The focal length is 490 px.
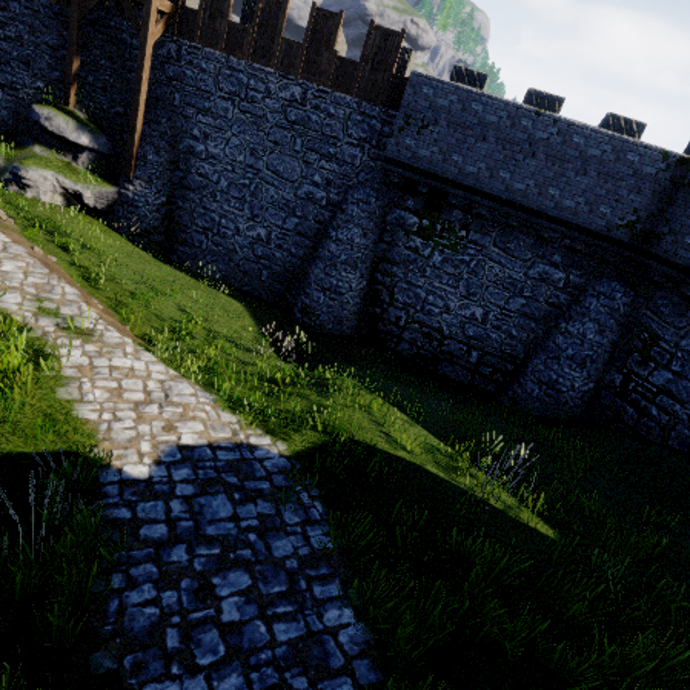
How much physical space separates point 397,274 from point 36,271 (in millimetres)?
10906

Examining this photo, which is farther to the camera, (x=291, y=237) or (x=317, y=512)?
(x=291, y=237)

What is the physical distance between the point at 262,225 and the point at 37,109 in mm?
8849

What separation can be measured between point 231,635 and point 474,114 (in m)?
14.4

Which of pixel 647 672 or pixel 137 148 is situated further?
pixel 137 148

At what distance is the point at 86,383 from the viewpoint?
311 inches

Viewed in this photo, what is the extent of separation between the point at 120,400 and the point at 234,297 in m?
10.1

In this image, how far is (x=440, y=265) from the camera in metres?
16.7

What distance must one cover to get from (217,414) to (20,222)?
34.2ft

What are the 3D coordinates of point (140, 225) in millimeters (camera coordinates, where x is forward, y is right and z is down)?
(18421, -7753, -4584)

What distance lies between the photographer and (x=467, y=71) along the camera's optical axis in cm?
1776

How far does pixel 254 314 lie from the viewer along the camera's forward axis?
55.5ft

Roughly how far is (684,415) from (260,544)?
12.6 meters

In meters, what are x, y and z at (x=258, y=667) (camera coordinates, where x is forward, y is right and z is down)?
(4.99, -0.86, 3.18)

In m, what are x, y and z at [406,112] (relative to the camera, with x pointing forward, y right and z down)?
(14.93, 1.89, -7.20)

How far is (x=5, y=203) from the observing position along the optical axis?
13.8m

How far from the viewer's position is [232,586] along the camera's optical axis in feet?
18.5

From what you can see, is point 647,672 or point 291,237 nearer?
point 647,672

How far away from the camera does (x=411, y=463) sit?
8827mm

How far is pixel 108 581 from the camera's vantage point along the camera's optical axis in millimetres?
4964

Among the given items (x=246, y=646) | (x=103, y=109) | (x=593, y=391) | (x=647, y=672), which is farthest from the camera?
(x=103, y=109)

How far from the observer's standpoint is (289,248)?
18.2 meters

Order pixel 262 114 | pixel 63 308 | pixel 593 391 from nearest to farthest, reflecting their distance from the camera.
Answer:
pixel 63 308, pixel 593 391, pixel 262 114
